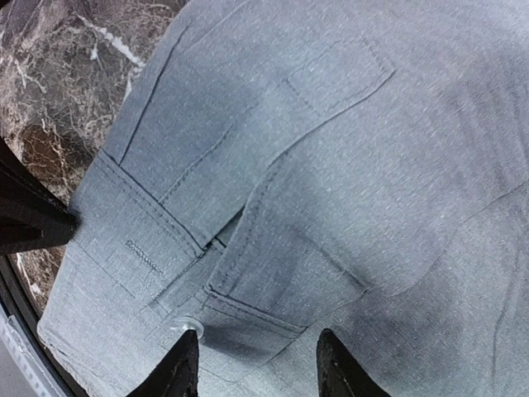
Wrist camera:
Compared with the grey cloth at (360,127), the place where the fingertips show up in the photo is lower.
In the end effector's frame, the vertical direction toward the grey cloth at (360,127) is up.
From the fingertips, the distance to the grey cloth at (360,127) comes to 84 mm.
